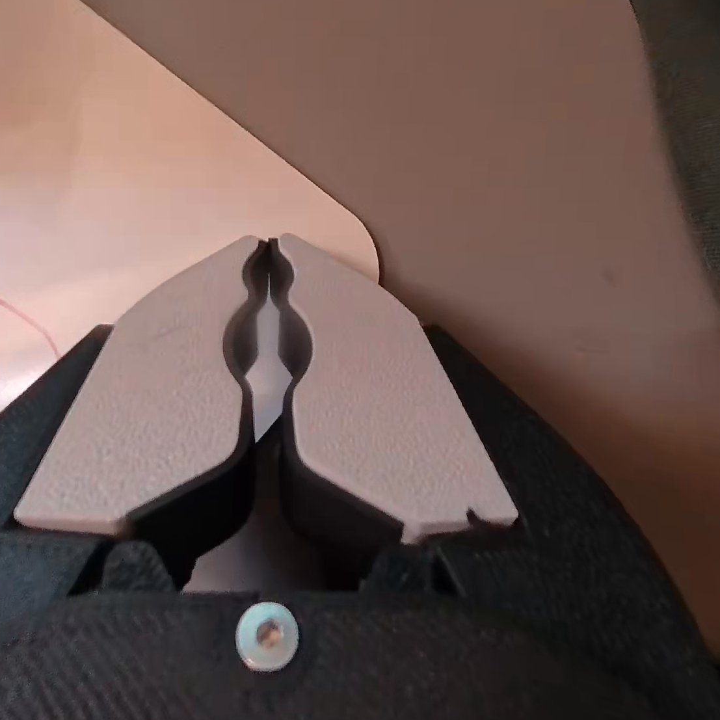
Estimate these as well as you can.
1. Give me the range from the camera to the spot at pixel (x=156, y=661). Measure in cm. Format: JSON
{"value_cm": 5.1}
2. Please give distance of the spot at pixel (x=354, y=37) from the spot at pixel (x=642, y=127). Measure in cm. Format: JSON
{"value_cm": 8.7}
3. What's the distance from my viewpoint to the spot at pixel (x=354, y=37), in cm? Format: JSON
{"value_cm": 15.3}
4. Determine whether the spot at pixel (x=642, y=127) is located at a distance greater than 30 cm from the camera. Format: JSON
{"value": false}
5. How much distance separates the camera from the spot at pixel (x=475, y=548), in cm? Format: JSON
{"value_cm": 6.9}
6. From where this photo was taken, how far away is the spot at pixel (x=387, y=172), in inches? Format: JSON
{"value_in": 6.0}
